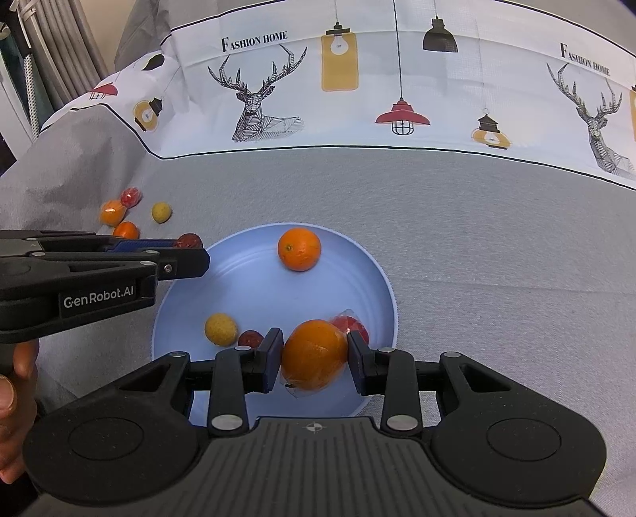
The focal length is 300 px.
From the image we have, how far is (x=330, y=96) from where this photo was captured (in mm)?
427

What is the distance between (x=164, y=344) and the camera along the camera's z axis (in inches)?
8.94

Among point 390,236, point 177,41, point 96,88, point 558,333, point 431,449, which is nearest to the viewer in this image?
point 431,449

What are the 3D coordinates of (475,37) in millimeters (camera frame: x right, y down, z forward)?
(257, -368, 319)

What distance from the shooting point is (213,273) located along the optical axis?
27.6 cm

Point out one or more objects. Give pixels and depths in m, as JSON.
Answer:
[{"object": "wrapped orange", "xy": [314, 355], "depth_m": 0.130}]

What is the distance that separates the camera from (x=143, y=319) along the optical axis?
26.8cm

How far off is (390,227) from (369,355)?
0.205 meters

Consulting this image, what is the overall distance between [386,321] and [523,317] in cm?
12.6

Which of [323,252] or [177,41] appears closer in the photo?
[323,252]

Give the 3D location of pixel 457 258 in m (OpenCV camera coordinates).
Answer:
(0.131, -0.007, 0.254)

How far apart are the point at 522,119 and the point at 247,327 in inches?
19.36

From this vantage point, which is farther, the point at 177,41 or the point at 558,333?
the point at 177,41

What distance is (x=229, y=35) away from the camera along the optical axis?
1.361 feet

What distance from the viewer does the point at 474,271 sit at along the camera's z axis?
0.795 feet

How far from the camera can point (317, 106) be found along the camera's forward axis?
43.5 centimetres

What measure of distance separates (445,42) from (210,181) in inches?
16.94

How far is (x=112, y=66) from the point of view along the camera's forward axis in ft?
2.211
